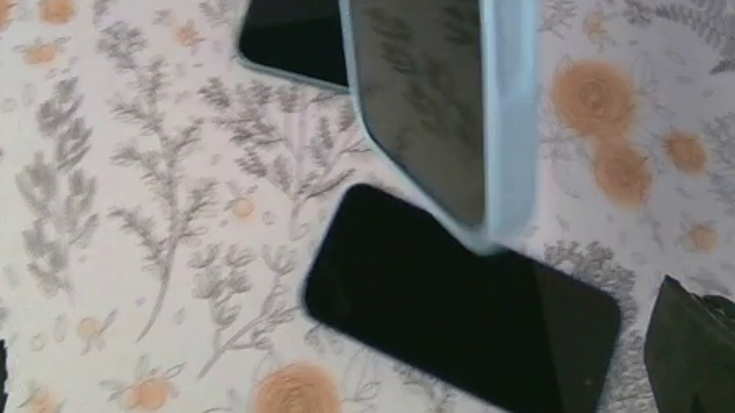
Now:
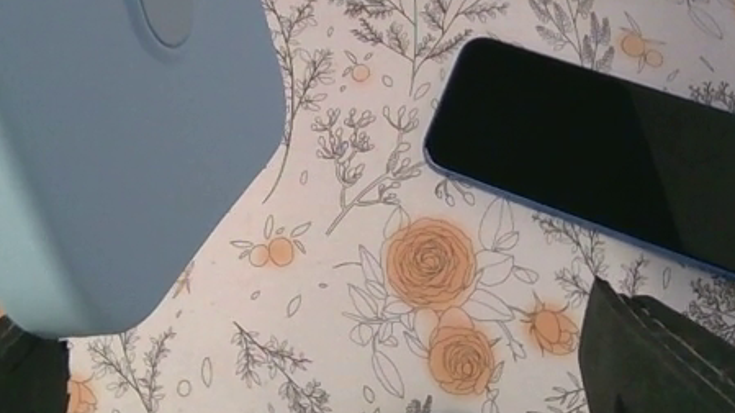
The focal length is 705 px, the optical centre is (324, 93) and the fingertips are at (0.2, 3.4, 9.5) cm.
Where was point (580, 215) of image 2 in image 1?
[434, 372]
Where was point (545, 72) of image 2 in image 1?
[421, 228]
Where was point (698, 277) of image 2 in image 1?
out of view
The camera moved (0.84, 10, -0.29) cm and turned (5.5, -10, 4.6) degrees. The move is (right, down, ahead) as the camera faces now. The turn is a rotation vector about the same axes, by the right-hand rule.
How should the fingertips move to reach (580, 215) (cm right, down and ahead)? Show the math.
Match in image 1: (434, 372)
Lens distortion: small
Without the rotation = (434, 372) rotated by (-5.5, 10, -4.6) degrees = (601, 454)
Parallax in y = 454 − 215 = 239 px
Pixels from centre = 454 − 93 = 361 px
Depth = (focal length × move down − pixels from centre × move ahead) / parallax = (705 × 10 − 361 × (-0.29)) / 239 = (7050 − (-104.69)) / 239 = 7154.69 / 239 = 29.9 cm
Right of the camera = (x − centre x) × depth / focal length = (580 − 324) × 29.9 / 705 = 10.9 cm
Down from the camera = (y − centre y) × depth / focal length = (215 − 93) × 29.9 / 705 = 5.2 cm
Offset = (right, down, depth) − fingertips = (10.9, 5.2, 29.9) − (0.2, 3.4, 9.5) = (10.7, 1.8, 20.4) cm
Would the fingertips close on that exact spot? no
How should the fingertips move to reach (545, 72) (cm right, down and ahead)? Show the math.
Match in image 1: (421, 228)
Lens distortion: small
Without the rotation = (421, 228) rotated by (-5.5, 10, -4.6) degrees = (569, 293)
Parallax in y = 293 − 72 = 221 px
Pixels from centre = 293 − 93 = 200 px
Depth = (focal length × move down − pixels from centre × move ahead) / parallax = (705 × 10 − 200 × (-0.29)) / 221 = (7050 − (-58)) / 221 = 7108 / 221 = 32.2 cm
Right of the camera = (x − centre x) × depth / focal length = (545 − 324) × 32.2 / 705 = 10.1 cm
Down from the camera = (y − centre y) × depth / focal length = (72 − 93) × 32.2 / 705 = -1.0 cm
Offset = (right, down, depth) − fingertips = (10.1, -1.0, 32.2) − (0.2, 3.4, 9.5) = (9.9, -4.4, 22.7) cm
Would the fingertips close on that exact spot? no
